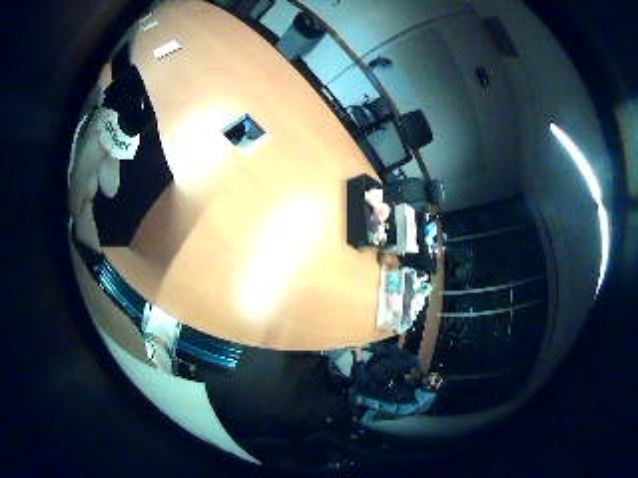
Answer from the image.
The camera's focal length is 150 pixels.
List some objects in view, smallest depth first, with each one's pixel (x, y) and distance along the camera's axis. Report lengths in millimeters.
black box: [357, 212], 795 mm
black office chair: [417, 132], 911 mm

